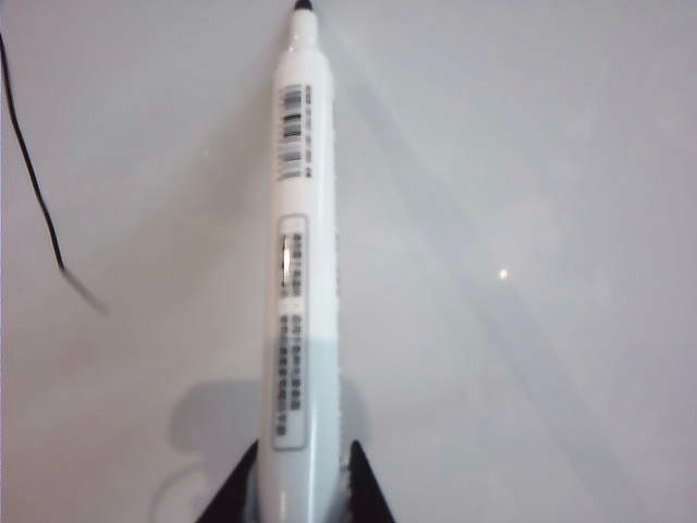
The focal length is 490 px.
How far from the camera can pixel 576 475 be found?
0.189m

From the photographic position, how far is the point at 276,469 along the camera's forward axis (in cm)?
8.4

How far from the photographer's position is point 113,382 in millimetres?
224

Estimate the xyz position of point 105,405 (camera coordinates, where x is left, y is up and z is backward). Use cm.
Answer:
(11.7, -6.9, -23.4)

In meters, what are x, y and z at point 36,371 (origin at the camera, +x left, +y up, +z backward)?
(0.149, -0.052, -0.233)

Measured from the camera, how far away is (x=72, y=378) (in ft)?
0.751

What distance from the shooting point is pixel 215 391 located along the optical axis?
21.1 centimetres

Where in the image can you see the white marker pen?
[295, 274]

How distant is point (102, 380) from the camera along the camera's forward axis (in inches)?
8.85

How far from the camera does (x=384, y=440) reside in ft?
0.666

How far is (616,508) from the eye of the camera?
19.3 cm
